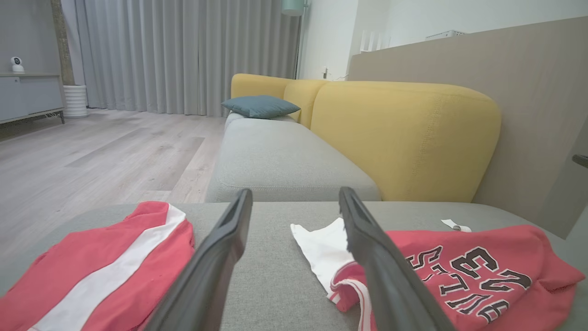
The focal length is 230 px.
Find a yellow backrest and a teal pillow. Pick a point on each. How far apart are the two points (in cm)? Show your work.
Yellow backrest: at (404, 138), depth ≈ 71.3 cm
Teal pillow: at (260, 105), depth ≈ 170.3 cm
Difference in the image plane ≈ 73.6 cm
Depth difference = 170.3 − 71.3 = 99.0 cm
Total distance = √(difference in the image plane² + depth difference²) = √(73.6² + 99.0²) = 123.4 cm
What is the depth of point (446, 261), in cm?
33.7
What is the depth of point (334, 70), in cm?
208.4
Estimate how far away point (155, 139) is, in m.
2.051
